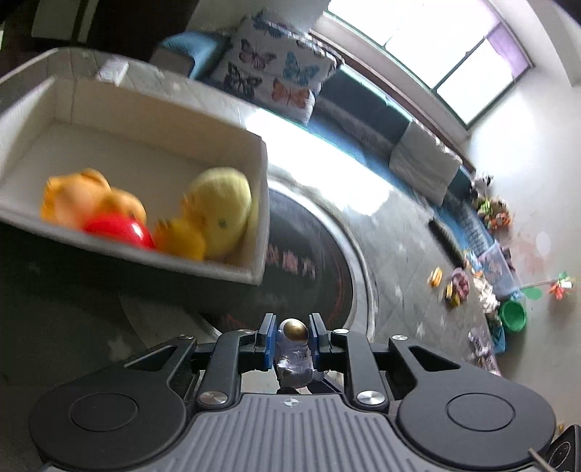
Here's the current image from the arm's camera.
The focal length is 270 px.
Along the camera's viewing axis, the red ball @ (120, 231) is 5.6 inches out.
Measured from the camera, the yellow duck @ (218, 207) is 7.0 inches away.
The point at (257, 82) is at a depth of 47.6 inches.
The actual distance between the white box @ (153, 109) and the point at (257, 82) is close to 48.6 inches.
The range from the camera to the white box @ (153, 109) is 9.1 inches.
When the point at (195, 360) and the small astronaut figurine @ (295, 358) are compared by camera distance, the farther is the small astronaut figurine @ (295, 358).
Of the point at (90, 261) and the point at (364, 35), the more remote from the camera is the point at (364, 35).
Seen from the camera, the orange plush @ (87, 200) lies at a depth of 6.1 inches.
